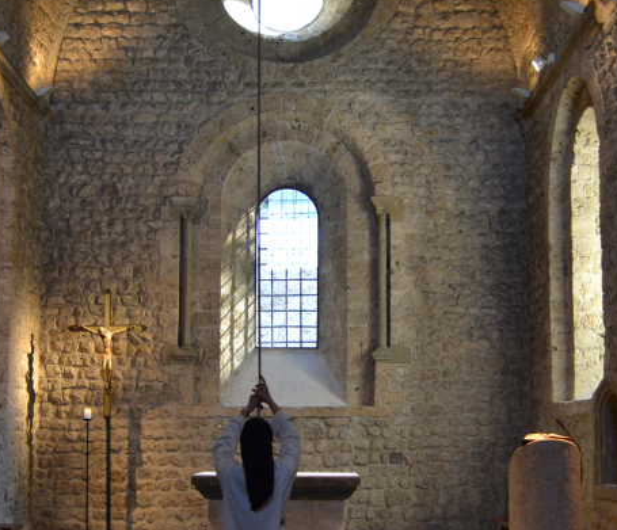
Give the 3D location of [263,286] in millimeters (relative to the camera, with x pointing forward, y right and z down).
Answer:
(12081, -573, 281)

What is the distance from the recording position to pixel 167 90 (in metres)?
11.7

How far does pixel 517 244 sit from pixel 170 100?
4580 millimetres

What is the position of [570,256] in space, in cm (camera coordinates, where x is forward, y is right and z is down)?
(1016, 281, -8)

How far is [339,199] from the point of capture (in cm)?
1176

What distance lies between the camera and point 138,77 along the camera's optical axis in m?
11.8

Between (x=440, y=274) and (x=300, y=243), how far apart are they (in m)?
1.88

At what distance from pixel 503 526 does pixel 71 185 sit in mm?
6455

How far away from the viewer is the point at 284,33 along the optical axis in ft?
39.4

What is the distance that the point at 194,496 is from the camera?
10824 mm

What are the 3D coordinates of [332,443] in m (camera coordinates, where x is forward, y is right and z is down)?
(10.97, 0.29, 2.10)

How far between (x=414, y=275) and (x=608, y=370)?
3374 mm

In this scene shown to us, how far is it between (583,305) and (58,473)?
627 centimetres

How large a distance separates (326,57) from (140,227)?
3.09 metres

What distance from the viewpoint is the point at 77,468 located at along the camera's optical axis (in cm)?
1096

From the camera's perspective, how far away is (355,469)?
35.9 ft

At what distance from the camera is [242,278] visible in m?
12.0

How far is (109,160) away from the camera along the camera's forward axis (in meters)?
11.6

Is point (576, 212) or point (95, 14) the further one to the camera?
point (95, 14)

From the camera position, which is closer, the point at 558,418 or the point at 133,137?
the point at 558,418

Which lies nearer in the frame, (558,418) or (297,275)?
(558,418)
